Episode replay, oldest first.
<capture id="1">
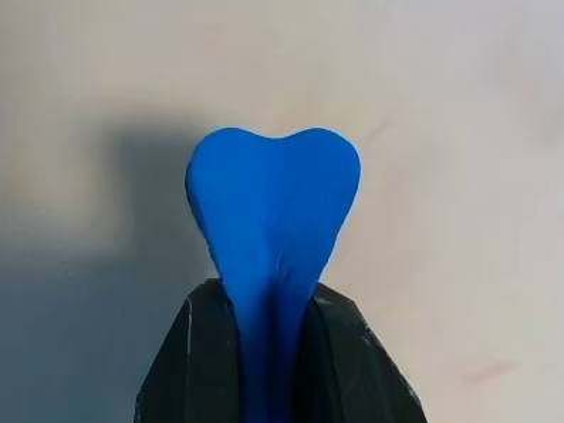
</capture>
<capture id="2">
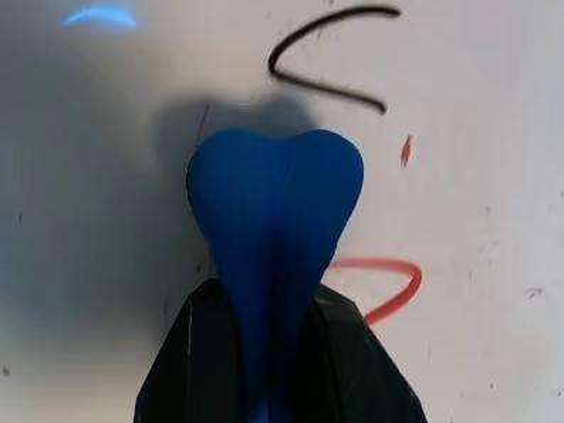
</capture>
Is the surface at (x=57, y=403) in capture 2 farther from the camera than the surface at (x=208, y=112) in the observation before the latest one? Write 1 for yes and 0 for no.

0

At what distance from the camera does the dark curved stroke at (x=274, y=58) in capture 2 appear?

11.3cm.

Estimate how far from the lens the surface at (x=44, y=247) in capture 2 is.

10.5cm.

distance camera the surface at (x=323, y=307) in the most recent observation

10.3cm.

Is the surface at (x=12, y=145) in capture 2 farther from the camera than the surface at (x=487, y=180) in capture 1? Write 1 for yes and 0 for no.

0

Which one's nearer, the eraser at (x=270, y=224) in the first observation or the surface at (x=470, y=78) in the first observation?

The eraser at (x=270, y=224) in the first observation.

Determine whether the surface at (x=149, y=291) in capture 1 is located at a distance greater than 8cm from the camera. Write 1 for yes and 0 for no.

1

